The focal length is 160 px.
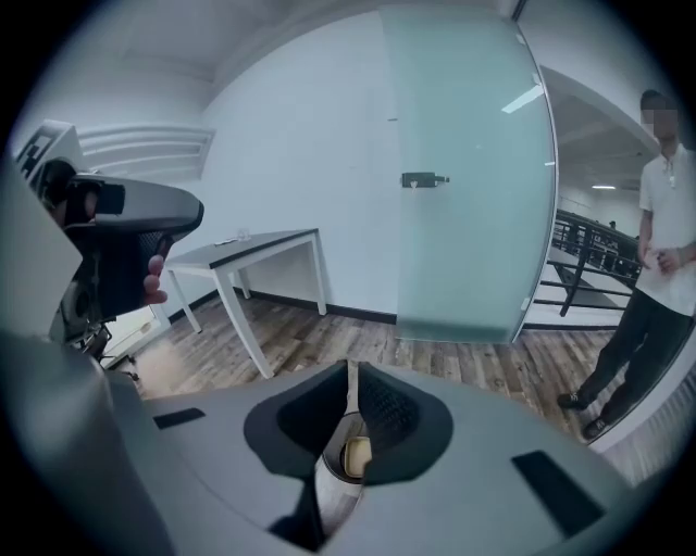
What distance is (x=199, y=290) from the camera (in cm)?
180.7

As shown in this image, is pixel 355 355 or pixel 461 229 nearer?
pixel 461 229

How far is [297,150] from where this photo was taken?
3.475 ft

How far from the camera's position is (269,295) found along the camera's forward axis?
182.9 cm

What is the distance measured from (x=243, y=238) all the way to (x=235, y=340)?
35.32 inches

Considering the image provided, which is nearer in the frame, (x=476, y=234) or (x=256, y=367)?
(x=476, y=234)

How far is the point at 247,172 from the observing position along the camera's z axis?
4.208 feet

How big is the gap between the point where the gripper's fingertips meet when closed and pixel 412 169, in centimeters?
102.7

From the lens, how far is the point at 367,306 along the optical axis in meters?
1.419

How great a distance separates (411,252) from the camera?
987 millimetres

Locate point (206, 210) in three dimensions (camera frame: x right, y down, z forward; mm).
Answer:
(-1984, -949, 1732)

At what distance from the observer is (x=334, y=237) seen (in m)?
1.259

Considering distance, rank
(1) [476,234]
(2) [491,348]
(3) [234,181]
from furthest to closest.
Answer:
(3) [234,181] → (2) [491,348] → (1) [476,234]

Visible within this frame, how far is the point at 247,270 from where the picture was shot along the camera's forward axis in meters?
1.808

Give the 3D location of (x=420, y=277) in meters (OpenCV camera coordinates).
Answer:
(0.451, -0.011, 1.024)

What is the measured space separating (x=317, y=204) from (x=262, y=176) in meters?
0.648

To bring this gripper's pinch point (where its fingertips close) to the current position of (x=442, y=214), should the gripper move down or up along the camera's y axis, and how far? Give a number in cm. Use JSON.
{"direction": "up", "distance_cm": 42.8}

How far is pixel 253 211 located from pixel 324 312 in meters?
1.235

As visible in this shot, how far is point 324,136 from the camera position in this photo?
954mm

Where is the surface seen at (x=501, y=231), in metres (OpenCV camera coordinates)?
(0.891, -0.280, 0.752)

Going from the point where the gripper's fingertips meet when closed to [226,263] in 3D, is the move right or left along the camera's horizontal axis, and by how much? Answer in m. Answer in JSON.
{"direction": "left", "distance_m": 0.548}

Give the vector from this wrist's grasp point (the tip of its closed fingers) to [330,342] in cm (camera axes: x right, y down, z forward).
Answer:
(-15.6, 44.6, 113.2)

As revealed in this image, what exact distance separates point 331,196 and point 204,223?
2.055 meters

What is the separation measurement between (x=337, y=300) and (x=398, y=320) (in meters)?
0.584

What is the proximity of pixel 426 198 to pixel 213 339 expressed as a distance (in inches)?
81.27

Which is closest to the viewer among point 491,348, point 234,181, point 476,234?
point 476,234
